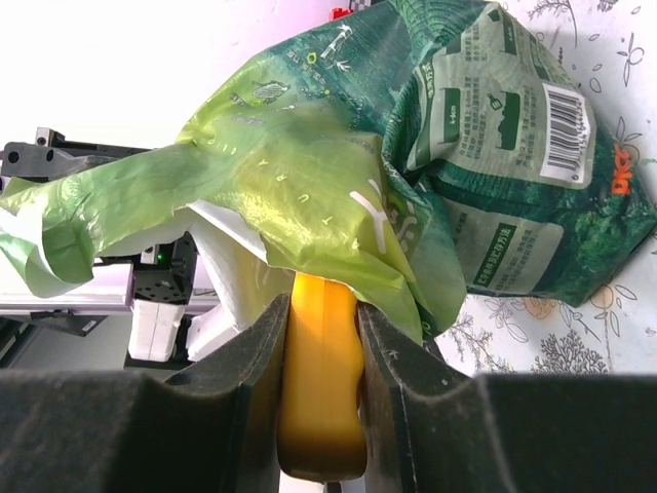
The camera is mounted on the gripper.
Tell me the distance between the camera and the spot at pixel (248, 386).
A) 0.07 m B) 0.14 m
A
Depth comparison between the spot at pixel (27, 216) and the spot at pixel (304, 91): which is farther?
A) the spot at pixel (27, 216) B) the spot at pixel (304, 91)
B
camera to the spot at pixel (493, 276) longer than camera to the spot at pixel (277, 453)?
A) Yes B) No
A
